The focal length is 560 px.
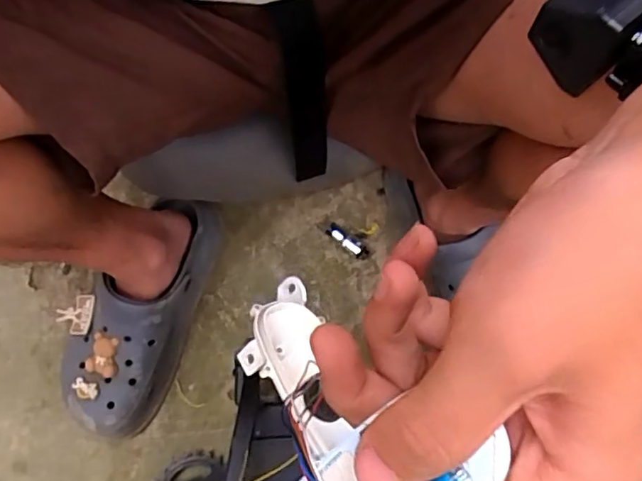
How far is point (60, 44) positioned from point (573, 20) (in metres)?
0.29

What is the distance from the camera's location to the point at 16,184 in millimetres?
371

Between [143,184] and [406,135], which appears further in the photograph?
[143,184]

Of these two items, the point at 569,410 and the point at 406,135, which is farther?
the point at 406,135

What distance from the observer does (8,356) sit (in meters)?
0.65

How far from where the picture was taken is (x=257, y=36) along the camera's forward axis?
43.2cm

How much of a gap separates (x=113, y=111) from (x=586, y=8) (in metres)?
0.31

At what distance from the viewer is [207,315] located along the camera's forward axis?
648 mm

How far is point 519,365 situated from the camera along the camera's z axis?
126 mm

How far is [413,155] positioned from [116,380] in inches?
15.07

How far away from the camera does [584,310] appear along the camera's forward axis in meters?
0.12

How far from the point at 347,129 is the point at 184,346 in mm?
321

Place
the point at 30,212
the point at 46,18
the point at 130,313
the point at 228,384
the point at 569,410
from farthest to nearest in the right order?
the point at 228,384 → the point at 130,313 → the point at 30,212 → the point at 46,18 → the point at 569,410

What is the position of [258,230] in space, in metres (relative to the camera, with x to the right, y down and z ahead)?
(-0.074, -0.012, 0.669)

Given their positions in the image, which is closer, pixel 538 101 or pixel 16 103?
pixel 538 101

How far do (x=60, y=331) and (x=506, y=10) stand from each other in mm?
579

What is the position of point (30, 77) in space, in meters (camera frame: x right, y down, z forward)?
(-0.169, -0.095, 0.336)

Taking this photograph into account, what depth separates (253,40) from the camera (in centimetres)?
43.5

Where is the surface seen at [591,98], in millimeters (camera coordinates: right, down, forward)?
(130, -68, 264)

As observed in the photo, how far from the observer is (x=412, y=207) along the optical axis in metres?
0.64

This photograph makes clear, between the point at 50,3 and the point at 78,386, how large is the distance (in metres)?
0.39

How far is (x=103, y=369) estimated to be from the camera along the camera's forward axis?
579 millimetres

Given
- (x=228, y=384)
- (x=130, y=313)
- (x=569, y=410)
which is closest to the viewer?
(x=569, y=410)
